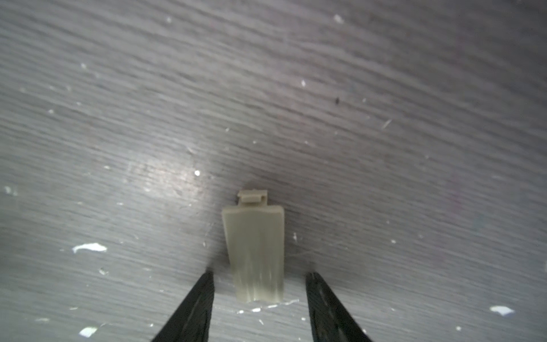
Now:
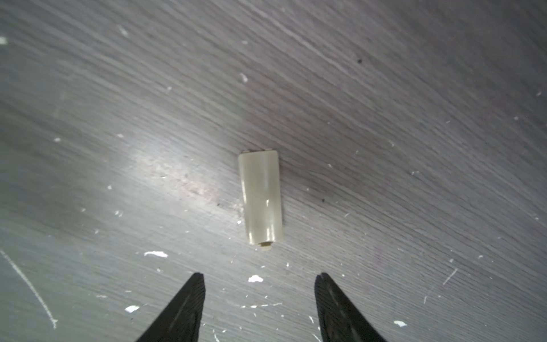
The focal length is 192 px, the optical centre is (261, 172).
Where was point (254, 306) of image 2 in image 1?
[256, 309]
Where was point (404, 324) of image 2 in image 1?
[510, 310]
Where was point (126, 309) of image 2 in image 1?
[81, 333]
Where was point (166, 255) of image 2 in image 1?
[104, 247]
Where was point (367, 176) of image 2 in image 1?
[420, 29]
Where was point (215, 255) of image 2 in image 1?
[176, 236]
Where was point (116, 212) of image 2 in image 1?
[7, 189]
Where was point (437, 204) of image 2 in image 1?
out of view
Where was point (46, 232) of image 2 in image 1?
out of view
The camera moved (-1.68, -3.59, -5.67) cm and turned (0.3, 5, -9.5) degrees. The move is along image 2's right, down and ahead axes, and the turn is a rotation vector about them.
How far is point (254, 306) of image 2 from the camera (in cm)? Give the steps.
Same point in image 1: (256, 309)
Lens distortion: small, but non-square pixels can throw off triangulation
Depth by eye ≈ 15.8 cm
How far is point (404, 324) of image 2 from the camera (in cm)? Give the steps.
Same point in image 1: (510, 310)
Lens distortion: small, but non-square pixels can throw off triangulation
Depth by eye ≈ 16.9 cm
